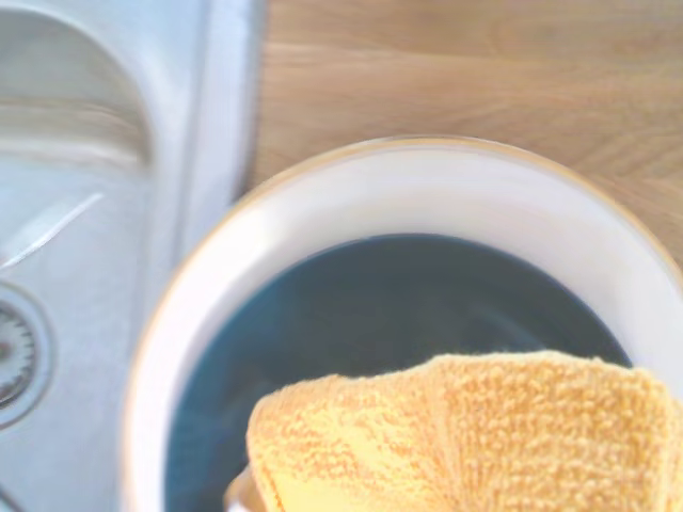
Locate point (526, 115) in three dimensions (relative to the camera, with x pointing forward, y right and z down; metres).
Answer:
(0.301, 0.082, -0.067)

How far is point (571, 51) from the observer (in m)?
0.303

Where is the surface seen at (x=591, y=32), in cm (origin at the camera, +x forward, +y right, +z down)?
(30.3, 11.3, -10.7)

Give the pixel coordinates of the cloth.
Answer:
(470, 437)

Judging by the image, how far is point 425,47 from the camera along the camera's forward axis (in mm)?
306

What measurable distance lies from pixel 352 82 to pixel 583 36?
110 millimetres

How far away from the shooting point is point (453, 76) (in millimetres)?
302

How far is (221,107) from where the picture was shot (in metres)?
0.309

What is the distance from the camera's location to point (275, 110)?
0.307 metres

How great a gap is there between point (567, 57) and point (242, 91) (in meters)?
0.154

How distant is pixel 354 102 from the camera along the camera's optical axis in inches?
11.98

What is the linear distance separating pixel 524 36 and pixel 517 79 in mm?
21

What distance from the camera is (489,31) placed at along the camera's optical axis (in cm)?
30.4

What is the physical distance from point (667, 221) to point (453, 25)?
0.136 m

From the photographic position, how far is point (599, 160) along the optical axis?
300 mm
